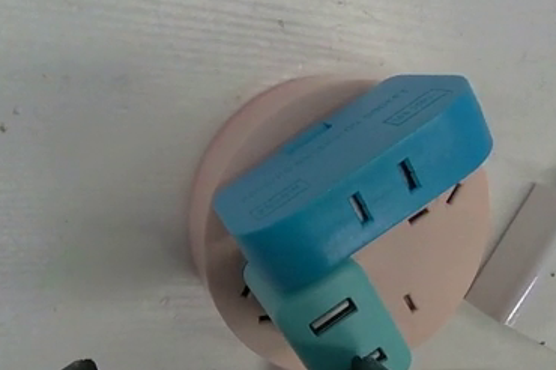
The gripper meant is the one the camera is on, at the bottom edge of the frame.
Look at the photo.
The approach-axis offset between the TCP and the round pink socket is 6 cm.
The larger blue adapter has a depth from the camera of 12 cm.
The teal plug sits 3 cm from the gripper's fingertips.
